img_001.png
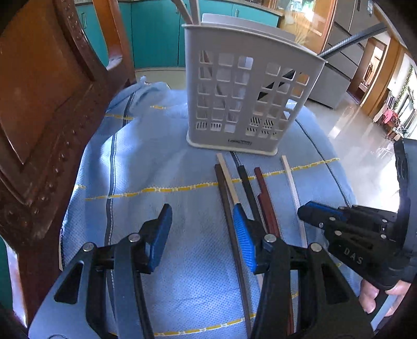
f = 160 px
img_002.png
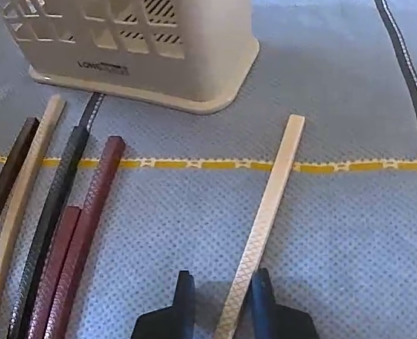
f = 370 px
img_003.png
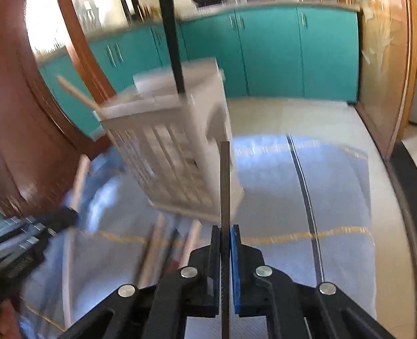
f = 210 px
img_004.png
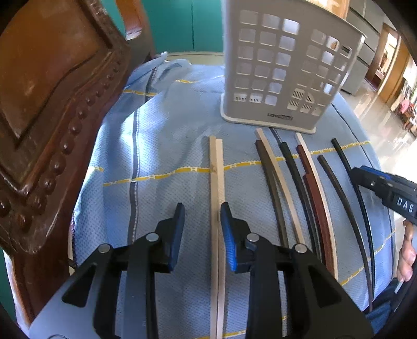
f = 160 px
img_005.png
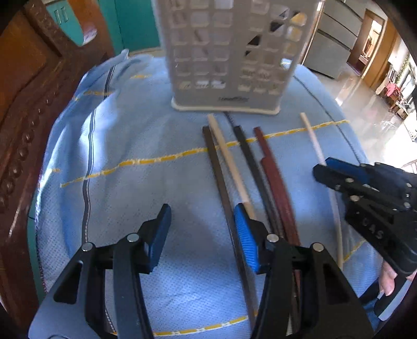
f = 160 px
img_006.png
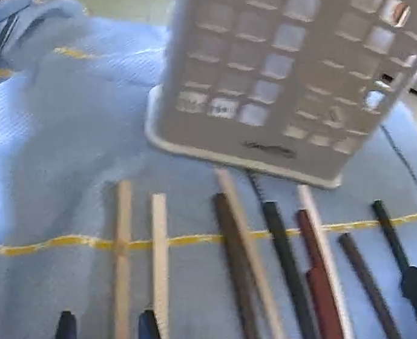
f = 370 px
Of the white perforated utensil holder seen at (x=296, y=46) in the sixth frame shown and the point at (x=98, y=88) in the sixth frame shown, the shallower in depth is the white perforated utensil holder seen at (x=296, y=46) in the sixth frame shown.
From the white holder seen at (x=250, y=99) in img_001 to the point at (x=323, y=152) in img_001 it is 19.4 cm.
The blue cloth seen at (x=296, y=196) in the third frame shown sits 24.0 cm from the camera.
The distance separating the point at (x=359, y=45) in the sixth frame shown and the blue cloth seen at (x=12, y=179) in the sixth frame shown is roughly 18.6 cm.
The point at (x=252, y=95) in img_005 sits 15.9 cm from the camera.
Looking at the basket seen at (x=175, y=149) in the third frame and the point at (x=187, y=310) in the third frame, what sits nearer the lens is the point at (x=187, y=310) in the third frame.
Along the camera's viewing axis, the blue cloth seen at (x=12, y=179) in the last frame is 16.5 cm out.
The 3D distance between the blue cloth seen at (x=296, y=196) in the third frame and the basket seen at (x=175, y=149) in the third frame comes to 15.8 cm.
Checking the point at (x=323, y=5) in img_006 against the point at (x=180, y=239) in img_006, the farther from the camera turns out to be the point at (x=180, y=239) in img_006.
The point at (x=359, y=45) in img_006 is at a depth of 17.0 cm.
